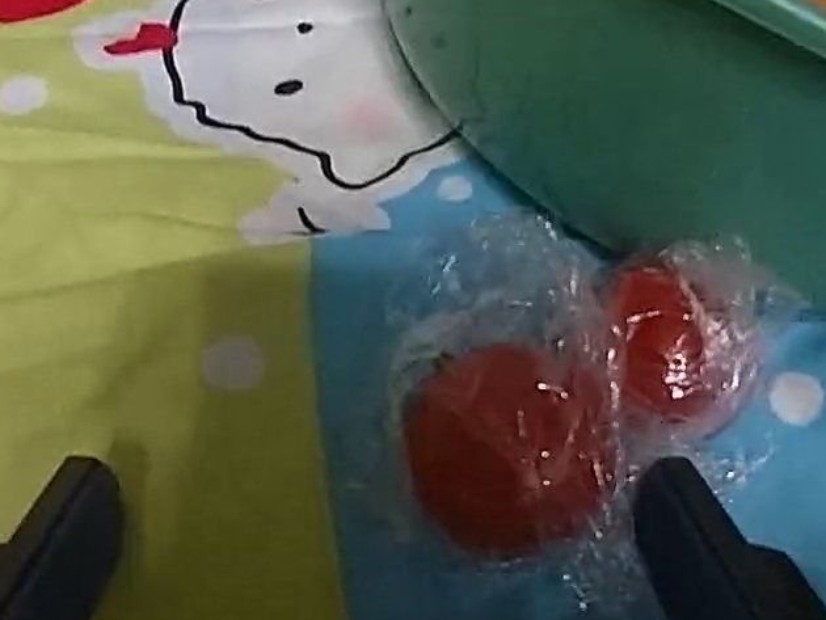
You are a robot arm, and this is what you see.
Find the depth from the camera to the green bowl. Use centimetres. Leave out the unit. 11.9
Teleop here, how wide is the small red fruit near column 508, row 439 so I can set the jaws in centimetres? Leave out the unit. 3.1
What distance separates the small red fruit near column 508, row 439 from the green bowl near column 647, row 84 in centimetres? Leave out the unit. 5.8
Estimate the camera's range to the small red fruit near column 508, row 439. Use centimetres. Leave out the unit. 11.1
